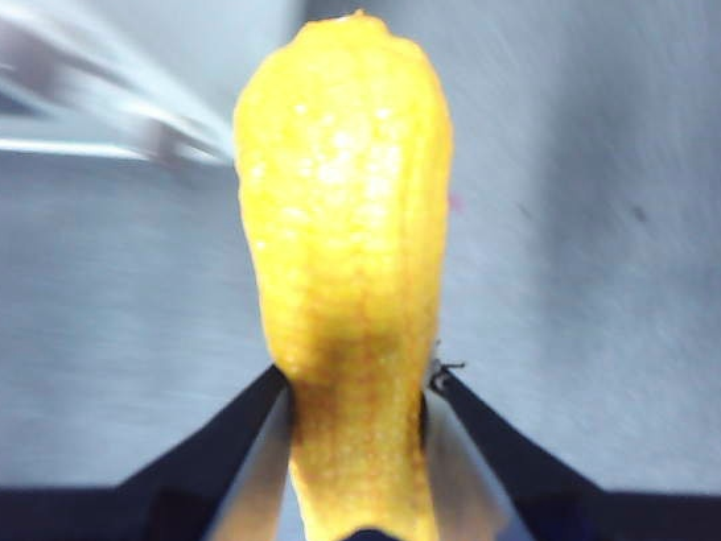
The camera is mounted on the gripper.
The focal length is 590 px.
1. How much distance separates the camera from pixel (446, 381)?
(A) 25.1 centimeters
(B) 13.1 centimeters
B
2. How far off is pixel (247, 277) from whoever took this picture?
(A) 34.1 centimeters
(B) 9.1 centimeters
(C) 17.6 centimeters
A
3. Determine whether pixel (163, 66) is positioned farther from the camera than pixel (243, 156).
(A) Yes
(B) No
A
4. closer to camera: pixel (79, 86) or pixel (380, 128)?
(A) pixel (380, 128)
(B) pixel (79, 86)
A
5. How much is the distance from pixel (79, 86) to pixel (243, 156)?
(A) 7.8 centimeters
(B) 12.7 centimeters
B
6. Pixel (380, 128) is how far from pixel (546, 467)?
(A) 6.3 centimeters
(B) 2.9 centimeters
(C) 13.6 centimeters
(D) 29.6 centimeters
A
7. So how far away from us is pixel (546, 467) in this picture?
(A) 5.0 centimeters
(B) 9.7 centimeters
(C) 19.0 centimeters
B
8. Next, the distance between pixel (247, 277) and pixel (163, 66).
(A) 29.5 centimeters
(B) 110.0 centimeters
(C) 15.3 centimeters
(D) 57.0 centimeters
C
